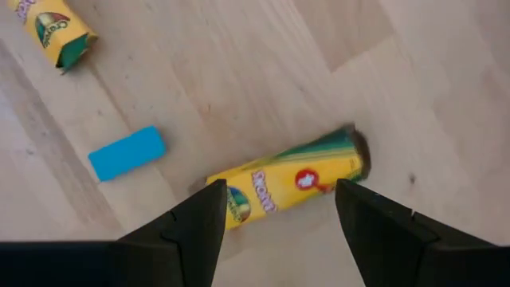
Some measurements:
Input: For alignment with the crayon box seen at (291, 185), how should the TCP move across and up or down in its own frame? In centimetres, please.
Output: right by 1.1 / down by 2.4
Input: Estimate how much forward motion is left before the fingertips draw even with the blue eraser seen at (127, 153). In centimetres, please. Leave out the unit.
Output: 6.6
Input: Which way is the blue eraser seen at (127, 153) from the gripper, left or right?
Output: left
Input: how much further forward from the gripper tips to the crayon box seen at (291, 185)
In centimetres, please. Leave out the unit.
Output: 4.7
